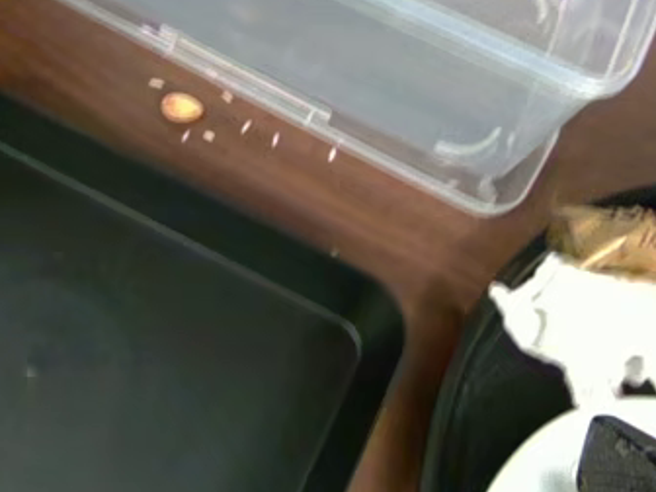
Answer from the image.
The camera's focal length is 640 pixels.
Moving the small black tray located at (x=504, y=393) which way, left or right, would make it less off-centre in the picture?
left
Moving the small black tray located at (x=504, y=393) away from the photo's centre by pulling: which side is the puller on, left or right?
right
